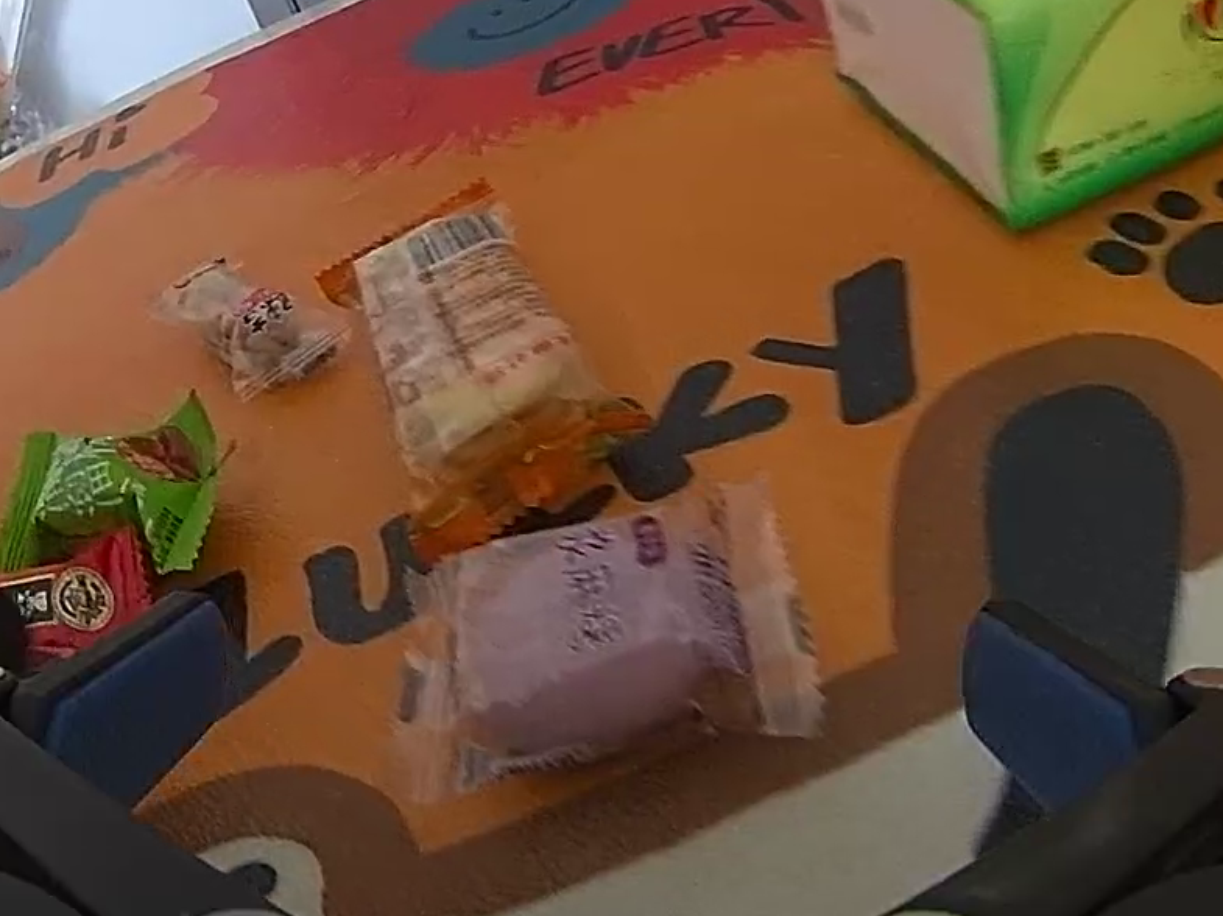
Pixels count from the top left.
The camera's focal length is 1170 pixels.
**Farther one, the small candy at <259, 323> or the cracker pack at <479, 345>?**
It would be the small candy.

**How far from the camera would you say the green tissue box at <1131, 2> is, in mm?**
Roughly 213 millimetres from the viewpoint.

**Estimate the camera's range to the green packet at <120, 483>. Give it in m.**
I'd estimate 0.232 metres.

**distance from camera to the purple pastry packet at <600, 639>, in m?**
About 0.164 metres.

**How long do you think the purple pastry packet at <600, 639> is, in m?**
Roughly 0.060 metres at its longest.

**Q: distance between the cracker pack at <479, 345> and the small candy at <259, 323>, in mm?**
About 77 millimetres, straight-line.

